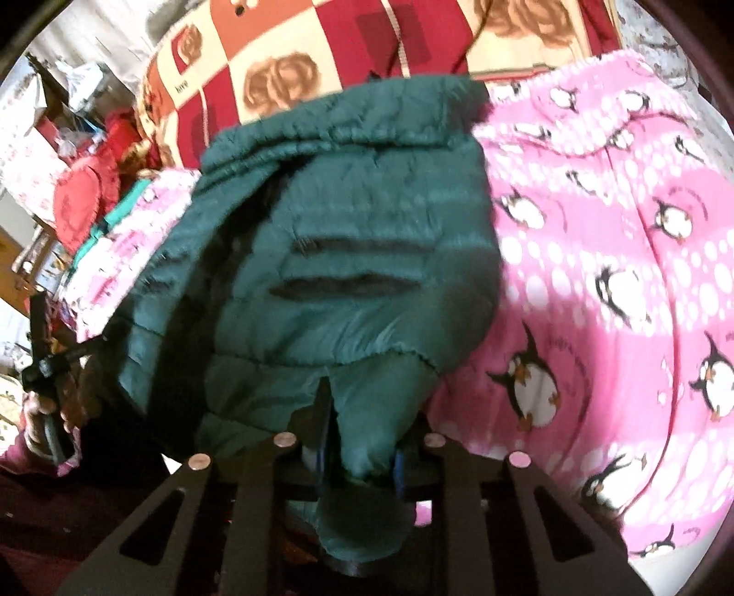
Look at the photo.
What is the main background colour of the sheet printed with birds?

The sheet is mainly pink.

What's the z-distance of point (296,379) from the camera? Give it in centimeters.

16.4 cm

What is the distance between the camera and the jacket at pixel (349,239)? Give it in centimeters.

20.2 cm

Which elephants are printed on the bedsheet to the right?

The animals printed on the bedsheet are penguins, not elephants.

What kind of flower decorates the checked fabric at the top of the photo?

Large roses

